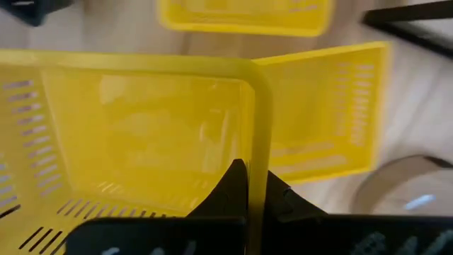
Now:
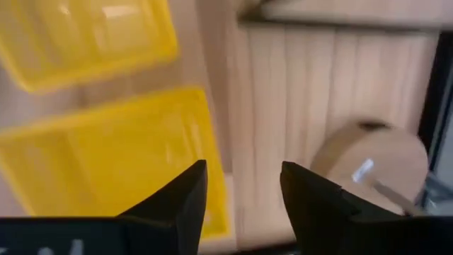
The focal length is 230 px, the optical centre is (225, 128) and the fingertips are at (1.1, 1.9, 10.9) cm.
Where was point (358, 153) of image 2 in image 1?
[424, 185]
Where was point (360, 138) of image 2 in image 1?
[431, 171]
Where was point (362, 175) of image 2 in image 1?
[418, 206]
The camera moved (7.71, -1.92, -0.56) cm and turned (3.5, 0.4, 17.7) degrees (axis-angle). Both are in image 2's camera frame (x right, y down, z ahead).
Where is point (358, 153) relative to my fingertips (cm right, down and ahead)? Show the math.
In image 1: (424, 185)
Lens distortion: small
Without the rotation = (424, 185) rotated by (-3.5, -0.4, -17.7) degrees = (433, 136)
Shift in x = 433 - 358 = 75 px
Pixels from centre = 433 - 225 = 208 px
Depth = (focal length × move right - pixels from centre × move ahead) / shift = (230 × 7.71 - 208 × (-0.56)) / 75 = (1773.3 - (-116.48)) / 75 = 1889.78 / 75 = 25.2 cm
Right of the camera = (x - centre x) × depth / focal length = (358 - 225) × 25.2 / 230 = 14.6 cm
Down from the camera = (y - centre y) × depth / focal length = (153 - 128) × 25.2 / 230 = 2.7 cm
From the fingertips = (right, down, depth) - fingertips = (14.6, 2.7, 25.2) - (1.1, 1.9, 10.9) = (13.5, 0.8, 14.3) cm
Between the fingers? no
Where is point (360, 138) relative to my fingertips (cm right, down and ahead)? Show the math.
In image 1: (431, 171)
Lens distortion: small
Without the rotation = (431, 171) rotated by (-3.5, -0.4, -17.7) degrees = (435, 120)
Shift in x = 435 - 360 = 75 px
Pixels from centre = 435 - 225 = 210 px
Depth = (focal length × move right - pixels from centre × move ahead) / shift = (230 × 7.71 - 210 × (-0.56)) / 75 = (1773.3 - (-117.6)) / 75 = 1890.9 / 75 = 25.2 cm
Right of the camera ≈ 15.0 cm
Down from the camera ≈ 1.2 cm
From the fingertips = (right, down, depth) - fingertips = (15.0, 1.2, 25.2) - (1.1, 1.9, 10.9) = (13.9, -0.7, 14.3) cm
Between the fingers? no
